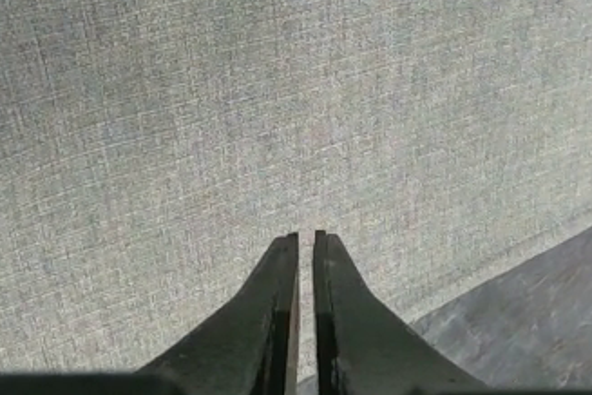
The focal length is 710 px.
To grasp the cloth at pixel column 107, row 4, the jaws have to slide left.
Relative to the camera, the cloth at pixel column 107, row 4 sits at a depth of 16.0 centimetres.
